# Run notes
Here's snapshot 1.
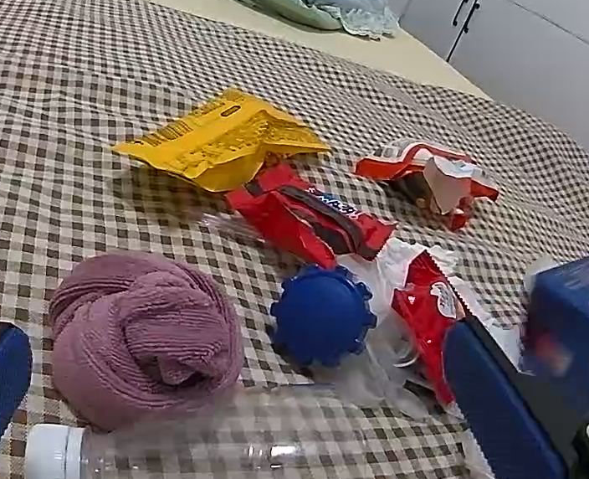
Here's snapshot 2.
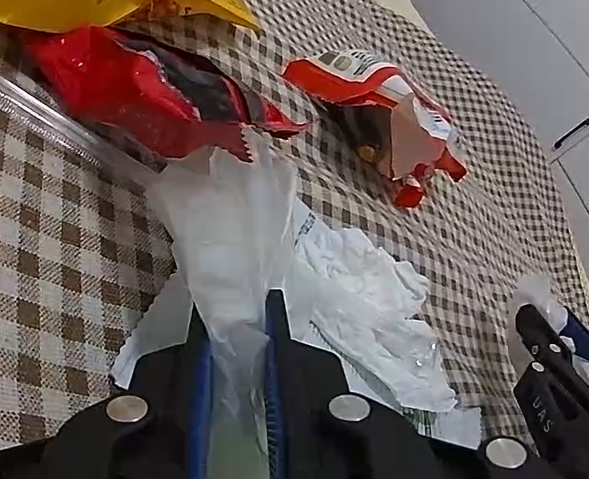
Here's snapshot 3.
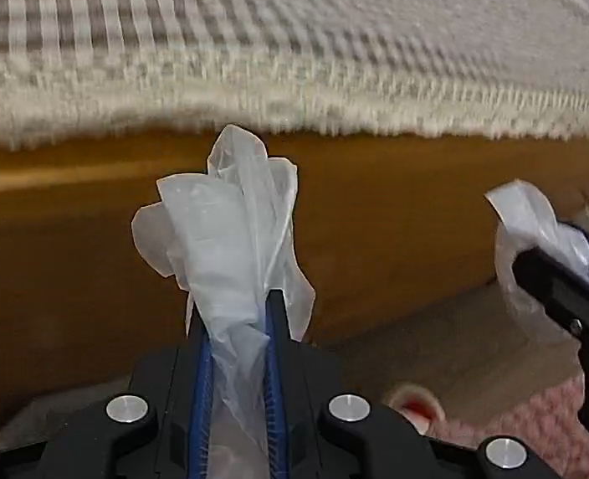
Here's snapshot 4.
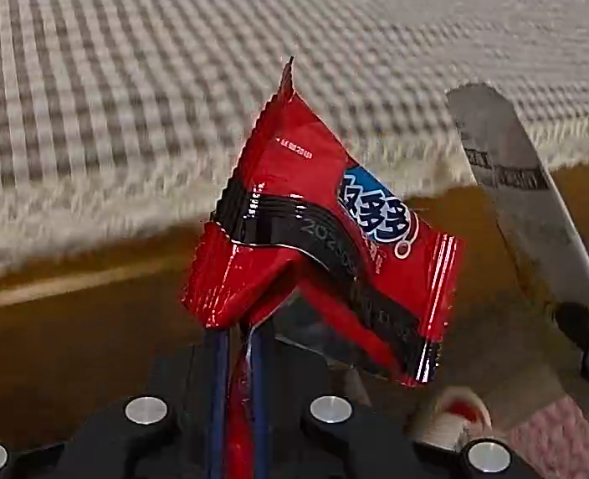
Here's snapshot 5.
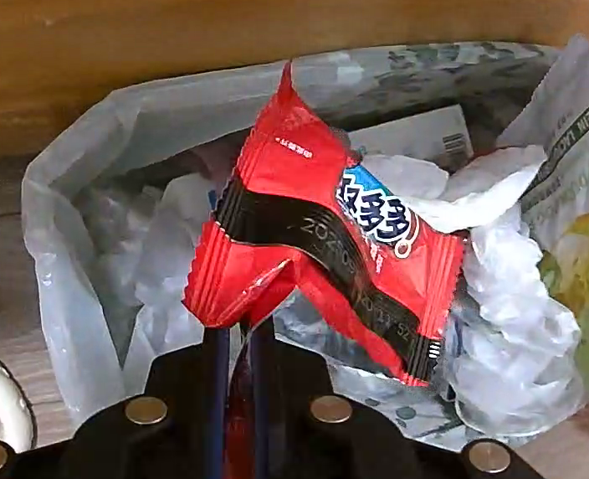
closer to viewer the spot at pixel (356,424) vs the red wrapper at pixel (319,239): The spot at pixel (356,424)
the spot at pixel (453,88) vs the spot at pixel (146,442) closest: The spot at pixel (146,442)
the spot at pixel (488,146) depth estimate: 307 mm
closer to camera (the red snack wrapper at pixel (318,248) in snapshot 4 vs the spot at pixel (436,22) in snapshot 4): The red snack wrapper at pixel (318,248) in snapshot 4
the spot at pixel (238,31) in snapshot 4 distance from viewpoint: 292 mm
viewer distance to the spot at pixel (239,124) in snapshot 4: 243 mm
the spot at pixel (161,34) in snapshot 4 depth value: 270 mm
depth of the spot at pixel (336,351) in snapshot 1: 255 mm
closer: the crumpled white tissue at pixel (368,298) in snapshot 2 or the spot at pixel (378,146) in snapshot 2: The crumpled white tissue at pixel (368,298) in snapshot 2
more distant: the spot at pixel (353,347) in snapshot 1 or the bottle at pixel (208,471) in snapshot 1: The spot at pixel (353,347) in snapshot 1
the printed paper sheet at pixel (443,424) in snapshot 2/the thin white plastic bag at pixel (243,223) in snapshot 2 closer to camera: The thin white plastic bag
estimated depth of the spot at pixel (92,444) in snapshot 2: 69 mm
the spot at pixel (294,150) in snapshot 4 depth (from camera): 126 mm
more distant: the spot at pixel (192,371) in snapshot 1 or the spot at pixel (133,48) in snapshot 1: The spot at pixel (133,48) in snapshot 1
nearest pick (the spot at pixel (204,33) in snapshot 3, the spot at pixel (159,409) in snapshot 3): The spot at pixel (159,409) in snapshot 3
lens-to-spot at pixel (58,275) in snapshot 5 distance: 167 mm
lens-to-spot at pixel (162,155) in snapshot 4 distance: 222 mm
